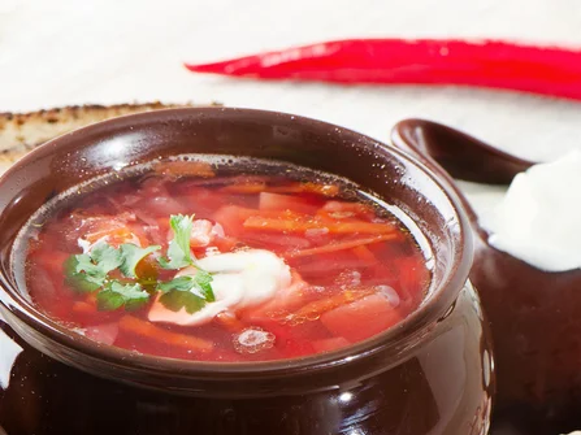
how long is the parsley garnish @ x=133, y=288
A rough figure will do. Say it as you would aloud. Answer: Three centimetres.
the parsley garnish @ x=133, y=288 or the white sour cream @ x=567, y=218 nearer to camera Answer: The parsley garnish.
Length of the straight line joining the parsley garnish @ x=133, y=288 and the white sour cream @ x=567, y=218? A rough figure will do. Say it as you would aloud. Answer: Fourteen centimetres.
